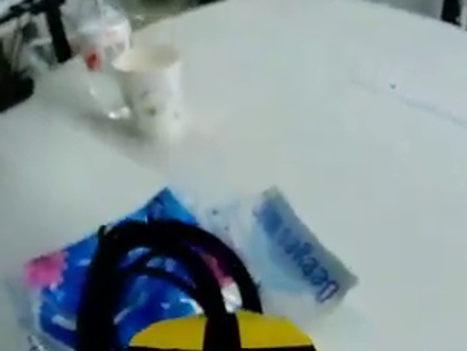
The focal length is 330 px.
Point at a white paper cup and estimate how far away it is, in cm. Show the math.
Location: (160, 103)
Opposite edges: (123, 93), (181, 90)
Apparent span = √((181 − 123)² + (93 − 90)²) = 58 px
Physical span ≈ 5.5 cm
Depth = focal length × physical span / apparent span = 330 × 5.5 / 58 = 31.3 cm
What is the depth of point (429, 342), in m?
0.15
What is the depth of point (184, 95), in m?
0.39
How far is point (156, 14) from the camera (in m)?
3.41
